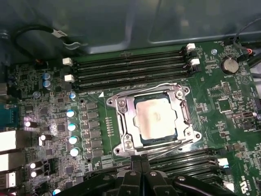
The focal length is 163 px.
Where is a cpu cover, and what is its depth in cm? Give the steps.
Location: (179, 116)
Edges: (119, 129), (189, 115)
Size in pixels = √((189 - 119)² + (129 - 115)²) = 71 px
Physical size ≈ 8.3 cm
Distance = focal length · physical size / size in pixels = 163 · 8.3 / 71 = 19.1 cm
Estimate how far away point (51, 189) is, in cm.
16.4
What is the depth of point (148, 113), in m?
0.18
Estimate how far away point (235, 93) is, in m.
0.21
